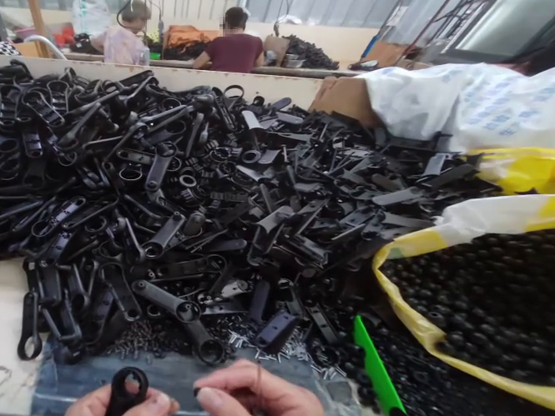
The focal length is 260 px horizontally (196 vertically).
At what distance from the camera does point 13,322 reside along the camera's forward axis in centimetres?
22.6

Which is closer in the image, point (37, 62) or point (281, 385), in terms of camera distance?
point (281, 385)

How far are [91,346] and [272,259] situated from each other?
0.267 metres

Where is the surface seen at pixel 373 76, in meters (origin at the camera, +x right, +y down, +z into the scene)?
(0.153, -0.321, 0.611)

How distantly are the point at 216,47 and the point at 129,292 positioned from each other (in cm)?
228.8

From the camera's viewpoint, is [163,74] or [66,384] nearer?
[66,384]

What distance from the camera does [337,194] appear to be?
0.485 metres

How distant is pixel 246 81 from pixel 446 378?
23.94 inches

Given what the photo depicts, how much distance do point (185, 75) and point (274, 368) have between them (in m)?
0.604

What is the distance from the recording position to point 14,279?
0.267 m

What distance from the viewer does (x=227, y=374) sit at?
21.8 centimetres

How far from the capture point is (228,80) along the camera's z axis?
0.487 metres

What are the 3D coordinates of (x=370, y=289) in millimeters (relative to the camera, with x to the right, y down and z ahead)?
(109, 145, 438)

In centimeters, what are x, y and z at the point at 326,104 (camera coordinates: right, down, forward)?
(7.7, -26.6, 60.1)

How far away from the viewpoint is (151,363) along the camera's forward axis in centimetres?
26.9

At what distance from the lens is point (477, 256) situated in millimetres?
515

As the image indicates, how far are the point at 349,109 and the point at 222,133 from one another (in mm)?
295

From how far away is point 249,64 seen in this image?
202.2 cm

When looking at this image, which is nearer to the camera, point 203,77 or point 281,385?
point 281,385

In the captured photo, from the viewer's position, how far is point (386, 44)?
2.809 metres

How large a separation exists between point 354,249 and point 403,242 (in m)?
0.055
